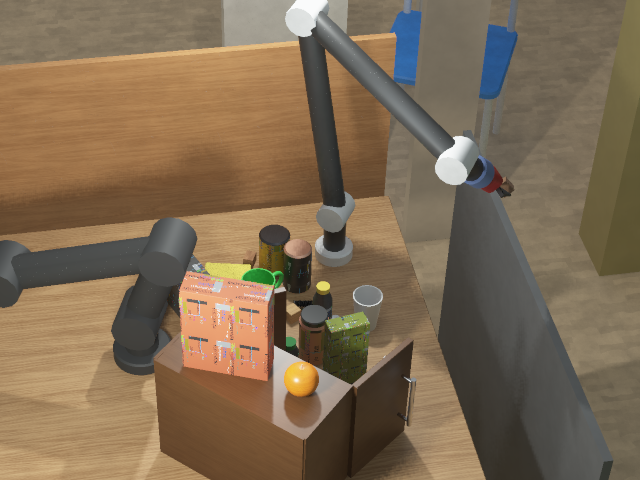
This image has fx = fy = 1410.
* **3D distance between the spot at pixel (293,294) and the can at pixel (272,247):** 12cm
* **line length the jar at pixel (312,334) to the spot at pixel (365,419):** 31cm
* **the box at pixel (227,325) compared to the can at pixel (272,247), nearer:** the box
